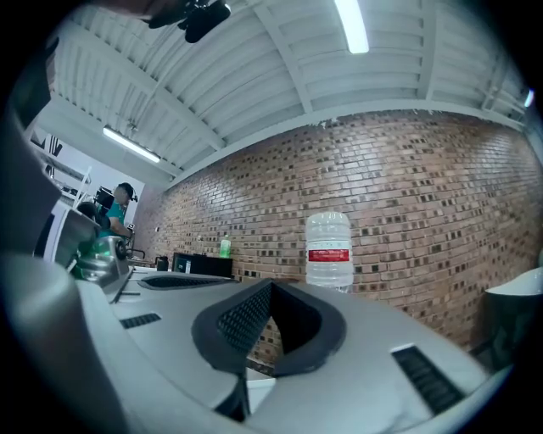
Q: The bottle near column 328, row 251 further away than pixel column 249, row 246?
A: no
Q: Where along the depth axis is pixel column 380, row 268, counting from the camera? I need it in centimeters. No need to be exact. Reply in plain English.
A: In this image, the depth of pixel column 380, row 268 is roughly 60 cm.
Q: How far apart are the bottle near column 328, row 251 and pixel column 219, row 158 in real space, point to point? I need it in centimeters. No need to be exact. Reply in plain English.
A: Straight-line distance, the bottle near column 328, row 251 to pixel column 219, row 158: 185 cm.
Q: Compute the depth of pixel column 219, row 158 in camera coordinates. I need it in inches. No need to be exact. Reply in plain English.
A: Measured from the camera, pixel column 219, row 158 is 68 in away.
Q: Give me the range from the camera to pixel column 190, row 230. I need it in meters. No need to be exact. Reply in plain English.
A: From the lens, pixel column 190, row 230 is about 1.53 m away.
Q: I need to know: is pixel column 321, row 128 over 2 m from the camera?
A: no
